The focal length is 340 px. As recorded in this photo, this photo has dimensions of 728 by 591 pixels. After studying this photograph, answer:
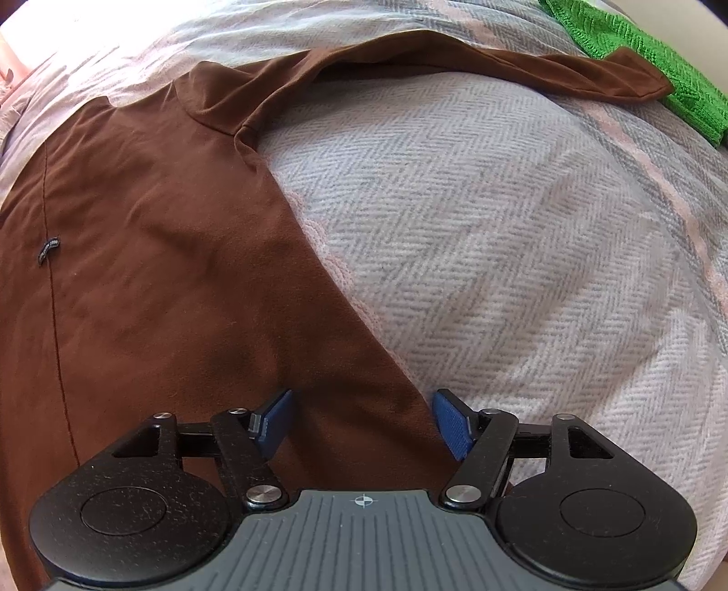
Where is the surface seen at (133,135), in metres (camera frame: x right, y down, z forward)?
(-0.212, -0.169, 0.229)

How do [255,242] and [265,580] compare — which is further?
[255,242]

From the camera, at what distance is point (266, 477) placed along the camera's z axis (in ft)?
0.208

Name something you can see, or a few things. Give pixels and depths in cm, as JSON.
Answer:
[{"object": "rust-brown cotton shirt", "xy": [149, 281], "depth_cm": 18.3}]

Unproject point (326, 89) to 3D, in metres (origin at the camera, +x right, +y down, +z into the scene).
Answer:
(-0.026, -0.166, 0.207)

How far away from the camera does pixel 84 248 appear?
0.650 feet

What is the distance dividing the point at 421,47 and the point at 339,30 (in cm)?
14.7

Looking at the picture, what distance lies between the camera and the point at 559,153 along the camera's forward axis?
0.165 metres

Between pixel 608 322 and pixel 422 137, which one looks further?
pixel 422 137

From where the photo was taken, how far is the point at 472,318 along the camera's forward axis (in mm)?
149

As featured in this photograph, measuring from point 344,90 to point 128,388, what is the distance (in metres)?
0.241

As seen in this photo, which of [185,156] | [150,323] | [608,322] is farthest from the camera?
[185,156]

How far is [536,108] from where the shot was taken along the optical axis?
17.8 centimetres

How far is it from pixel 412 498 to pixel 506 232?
5.49 inches

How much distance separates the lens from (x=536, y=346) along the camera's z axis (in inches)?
5.63

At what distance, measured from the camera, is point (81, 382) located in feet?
0.539

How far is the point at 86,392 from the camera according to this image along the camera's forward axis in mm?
161

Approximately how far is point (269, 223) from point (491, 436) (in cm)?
14.7
